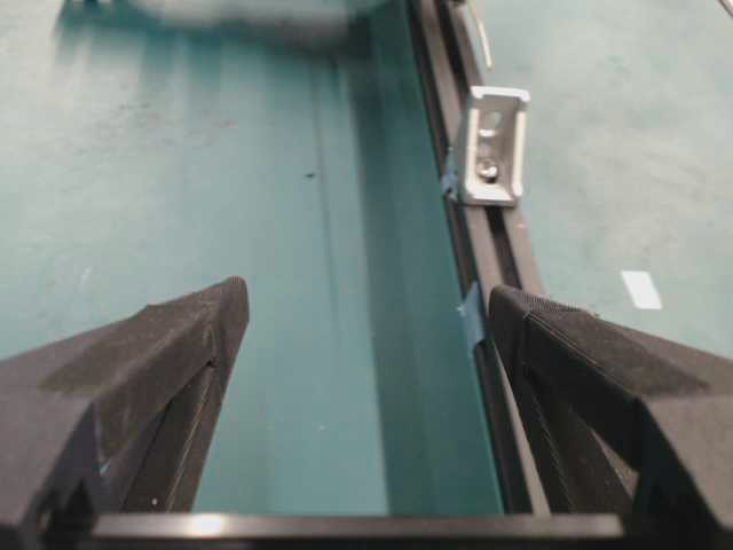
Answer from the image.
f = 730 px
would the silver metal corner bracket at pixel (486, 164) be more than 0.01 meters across Yep.
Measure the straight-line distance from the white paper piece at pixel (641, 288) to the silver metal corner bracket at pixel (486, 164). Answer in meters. 0.083 meters.
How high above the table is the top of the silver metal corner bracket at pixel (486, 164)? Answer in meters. 0.063 meters.
